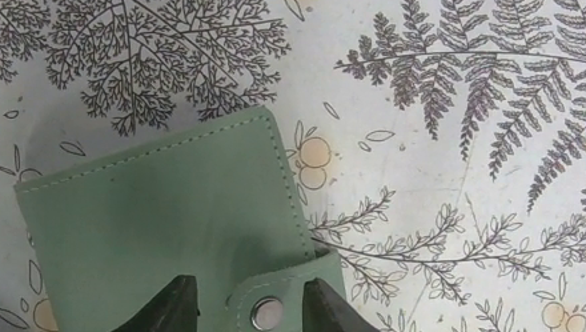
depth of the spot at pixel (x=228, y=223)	16.2 centimeters
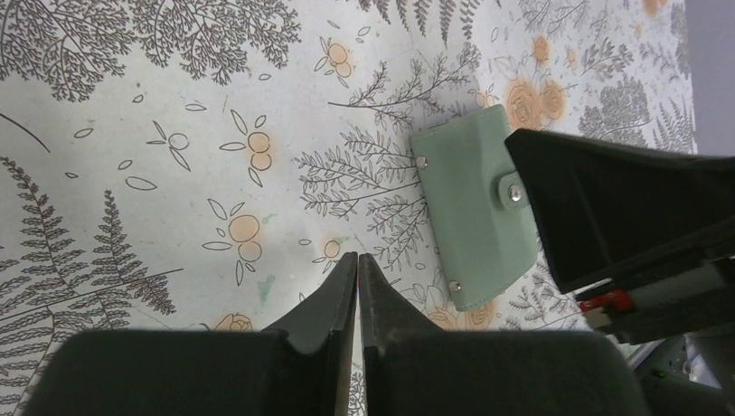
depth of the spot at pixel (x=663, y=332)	13.0 centimeters
